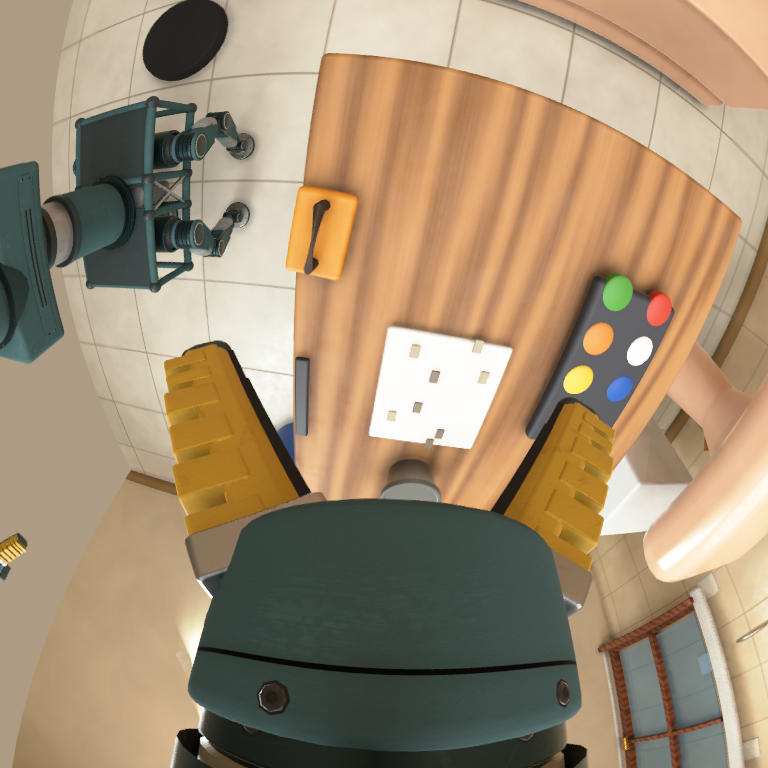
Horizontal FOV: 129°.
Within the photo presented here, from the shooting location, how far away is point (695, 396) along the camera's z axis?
0.777 meters

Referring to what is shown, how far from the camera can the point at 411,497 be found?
47.3 cm

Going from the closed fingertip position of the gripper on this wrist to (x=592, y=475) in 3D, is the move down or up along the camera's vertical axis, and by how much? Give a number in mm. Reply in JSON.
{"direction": "down", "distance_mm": 19}

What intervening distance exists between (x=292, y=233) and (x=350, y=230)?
58mm

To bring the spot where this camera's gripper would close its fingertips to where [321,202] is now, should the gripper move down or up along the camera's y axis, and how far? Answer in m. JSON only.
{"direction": "up", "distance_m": 0.168}

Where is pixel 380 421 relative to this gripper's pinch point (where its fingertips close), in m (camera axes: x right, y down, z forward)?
(-0.009, 0.043, 0.333)

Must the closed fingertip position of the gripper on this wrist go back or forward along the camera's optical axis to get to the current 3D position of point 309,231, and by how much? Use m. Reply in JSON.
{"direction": "forward", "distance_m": 0.185}

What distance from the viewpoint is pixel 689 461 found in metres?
1.341

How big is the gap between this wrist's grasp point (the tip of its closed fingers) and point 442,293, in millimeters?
264

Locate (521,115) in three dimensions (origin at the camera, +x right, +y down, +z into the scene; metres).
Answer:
(0.132, -0.257, 0.237)

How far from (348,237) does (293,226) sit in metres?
0.056

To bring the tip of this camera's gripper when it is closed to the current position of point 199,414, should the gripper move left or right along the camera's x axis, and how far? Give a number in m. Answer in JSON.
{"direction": "left", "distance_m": 0.051}

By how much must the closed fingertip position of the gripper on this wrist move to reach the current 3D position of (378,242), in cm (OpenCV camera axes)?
(-1.0, -15.0, 20.7)

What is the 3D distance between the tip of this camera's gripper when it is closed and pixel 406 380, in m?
0.294

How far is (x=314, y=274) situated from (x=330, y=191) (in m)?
0.086

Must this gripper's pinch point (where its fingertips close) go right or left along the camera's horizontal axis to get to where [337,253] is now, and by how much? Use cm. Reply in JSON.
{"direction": "left", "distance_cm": 5.0}

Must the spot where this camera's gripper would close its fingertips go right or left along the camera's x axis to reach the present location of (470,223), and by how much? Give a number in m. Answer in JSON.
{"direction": "right", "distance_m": 0.082}

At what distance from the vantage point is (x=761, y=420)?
0.411m

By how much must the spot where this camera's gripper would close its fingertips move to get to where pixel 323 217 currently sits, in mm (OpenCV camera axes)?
(-62, -165, 176)

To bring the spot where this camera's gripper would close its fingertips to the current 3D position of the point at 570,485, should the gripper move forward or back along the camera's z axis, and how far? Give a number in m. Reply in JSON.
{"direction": "back", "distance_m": 0.044}
